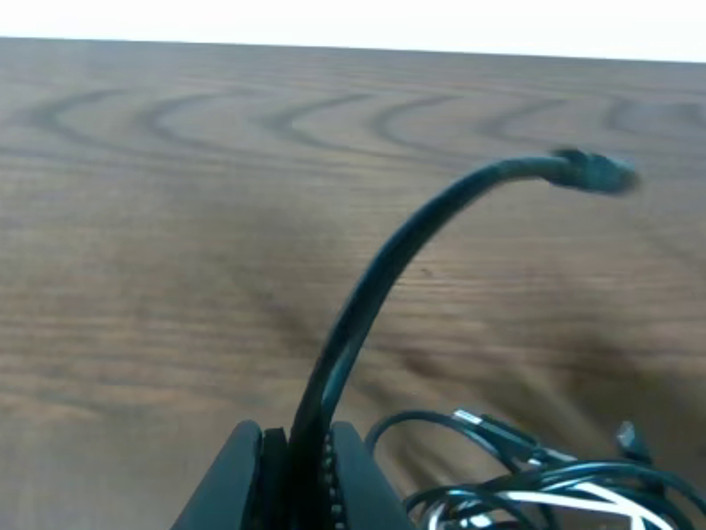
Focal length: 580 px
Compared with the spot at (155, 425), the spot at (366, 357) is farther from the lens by 5 centimetres.
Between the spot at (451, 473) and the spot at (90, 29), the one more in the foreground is the spot at (451, 473).
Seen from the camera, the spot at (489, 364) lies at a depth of 43 centimetres.
